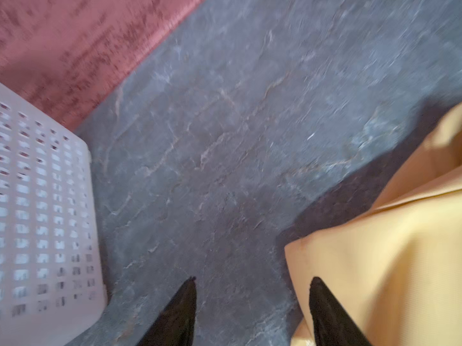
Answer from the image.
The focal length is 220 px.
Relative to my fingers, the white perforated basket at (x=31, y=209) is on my left.
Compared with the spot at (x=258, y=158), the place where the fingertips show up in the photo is lower.
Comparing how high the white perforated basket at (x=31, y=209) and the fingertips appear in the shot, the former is higher.
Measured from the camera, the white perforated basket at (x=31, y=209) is 17cm away.
